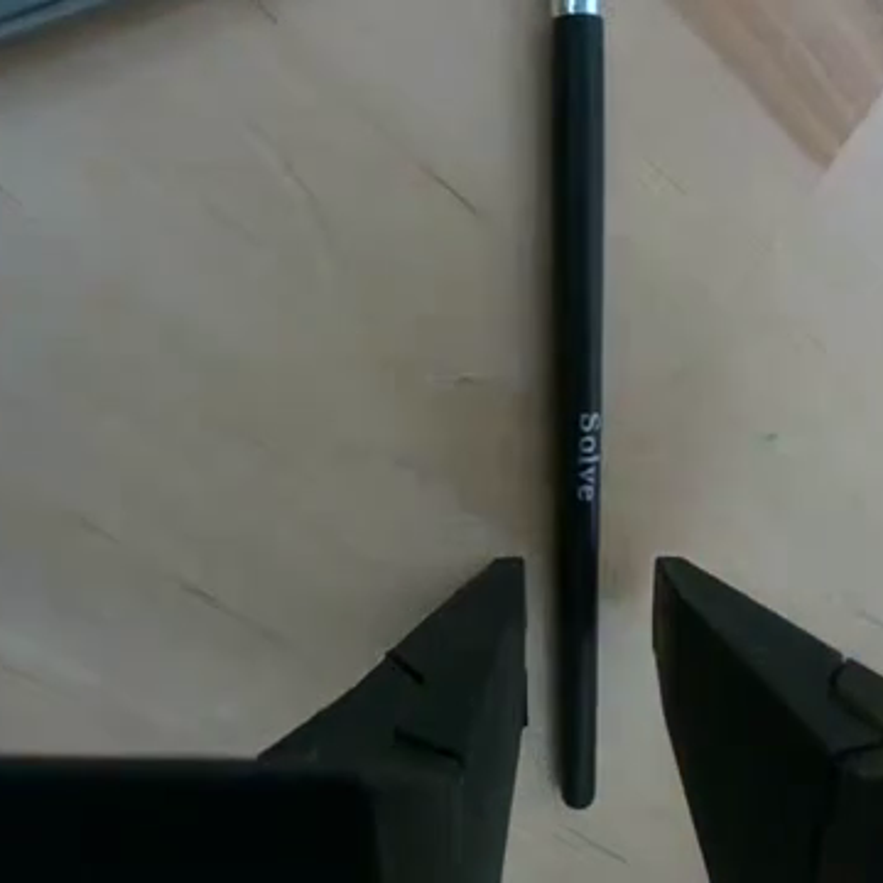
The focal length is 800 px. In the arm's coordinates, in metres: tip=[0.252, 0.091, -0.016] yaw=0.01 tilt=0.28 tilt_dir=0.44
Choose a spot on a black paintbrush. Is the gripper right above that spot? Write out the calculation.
Black paintbrush: at (572, 369)
Going straight down, the gripper lands at: (593, 589)
Error right in the picture ≈ -0.004 m
Error up in the picture ≈ 0.030 m
Picture right, in the arm's axes = (cos(yaw), sin(yaw)) = (cos(0.01), sin(0.01)) = (1.000, 0.010)
Picture up, in the arm's axes = (-sin(yaw), cos(yaw)) = (-0.010, 1.000)
Move = error right * picture right + error up * picture up = -0.004 * (1.000, 0.010) + 0.030 * (-0.010, 1.000) = (-0.004, 0.030) m
Target = tip + move = (0.252, 0.091) + (-0.004, 0.030) = (0.248, 0.121) m
Length of the move = sqrt((-0.004)^2 + 0.030^2) = 0.030 m
Lined up (within 0.02 m)? 0.030 >= 0.02, so no
